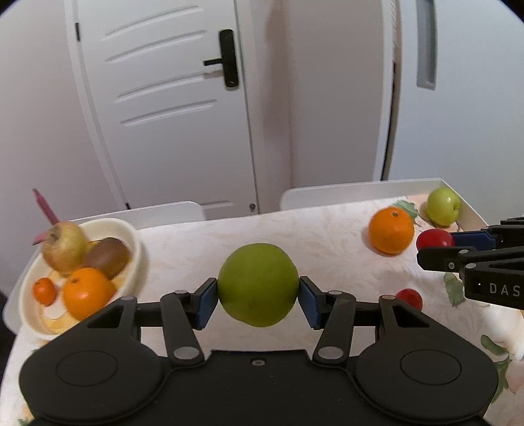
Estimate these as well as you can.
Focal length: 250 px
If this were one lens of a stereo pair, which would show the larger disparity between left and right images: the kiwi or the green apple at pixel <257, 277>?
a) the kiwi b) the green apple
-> b)
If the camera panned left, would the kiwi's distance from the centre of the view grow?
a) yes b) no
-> b)
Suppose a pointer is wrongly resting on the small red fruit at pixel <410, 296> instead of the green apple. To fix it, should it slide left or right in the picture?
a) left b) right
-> a)
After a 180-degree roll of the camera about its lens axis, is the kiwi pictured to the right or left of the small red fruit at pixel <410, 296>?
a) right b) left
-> a)
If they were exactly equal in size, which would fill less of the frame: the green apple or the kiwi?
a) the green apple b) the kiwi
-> b)
